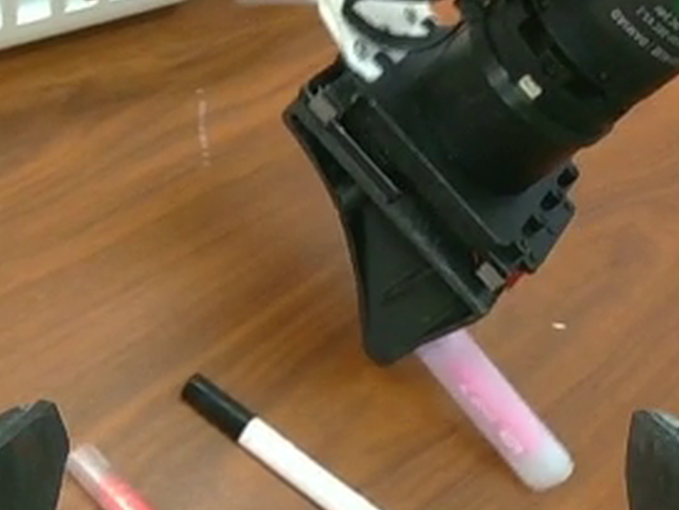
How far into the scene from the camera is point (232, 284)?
0.427m

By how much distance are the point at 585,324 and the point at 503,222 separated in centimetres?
15.5

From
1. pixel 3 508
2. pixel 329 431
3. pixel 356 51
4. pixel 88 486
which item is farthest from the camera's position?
pixel 329 431

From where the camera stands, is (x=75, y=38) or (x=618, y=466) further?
(x=75, y=38)

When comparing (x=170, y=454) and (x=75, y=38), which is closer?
(x=170, y=454)

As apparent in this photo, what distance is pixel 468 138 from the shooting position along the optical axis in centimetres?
31.4

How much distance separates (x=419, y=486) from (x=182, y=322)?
0.120 metres

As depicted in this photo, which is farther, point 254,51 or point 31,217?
point 254,51

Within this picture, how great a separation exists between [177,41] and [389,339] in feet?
0.656

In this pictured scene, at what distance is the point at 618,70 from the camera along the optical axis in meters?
0.281

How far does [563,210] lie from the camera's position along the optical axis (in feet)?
1.183

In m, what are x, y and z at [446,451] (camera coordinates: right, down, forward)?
(0.046, 0.083, 0.409)

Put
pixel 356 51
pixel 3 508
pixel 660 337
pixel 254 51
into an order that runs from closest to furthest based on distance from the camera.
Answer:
pixel 3 508 → pixel 356 51 → pixel 660 337 → pixel 254 51

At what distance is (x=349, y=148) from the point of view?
327mm

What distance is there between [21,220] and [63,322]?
0.170ft

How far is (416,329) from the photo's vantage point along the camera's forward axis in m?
0.378

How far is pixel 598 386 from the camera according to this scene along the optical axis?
0.443 meters

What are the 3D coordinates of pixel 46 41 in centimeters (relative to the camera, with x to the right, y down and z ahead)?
(-13.9, -10.2, 47.1)

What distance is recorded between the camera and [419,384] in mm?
423

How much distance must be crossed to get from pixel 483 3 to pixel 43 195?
0.725 feet

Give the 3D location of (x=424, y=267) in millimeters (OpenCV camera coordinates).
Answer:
(31, 5, 357)

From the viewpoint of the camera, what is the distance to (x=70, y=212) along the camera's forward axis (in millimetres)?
428

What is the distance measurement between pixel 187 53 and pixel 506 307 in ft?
0.658
